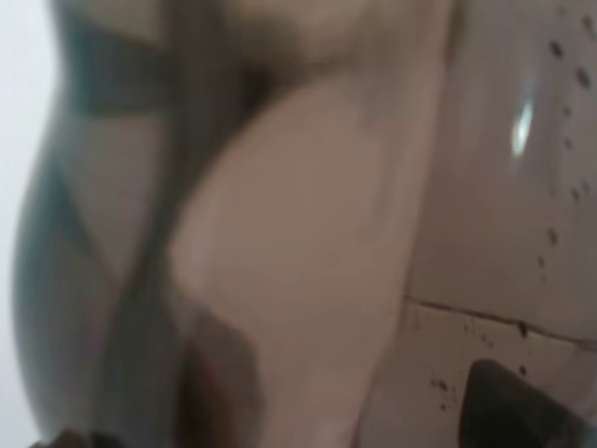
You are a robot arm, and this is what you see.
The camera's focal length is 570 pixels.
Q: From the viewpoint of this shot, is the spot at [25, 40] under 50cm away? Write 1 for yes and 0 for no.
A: 1
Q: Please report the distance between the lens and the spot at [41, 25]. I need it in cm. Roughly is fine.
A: The camera is 21cm from the spot at [41, 25].
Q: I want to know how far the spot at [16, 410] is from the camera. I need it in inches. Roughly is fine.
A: It's roughly 9in from the lens.
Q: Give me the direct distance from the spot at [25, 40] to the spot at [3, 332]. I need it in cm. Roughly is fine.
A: Roughly 12cm.
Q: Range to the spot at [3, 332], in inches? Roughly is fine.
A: Maybe 9in.
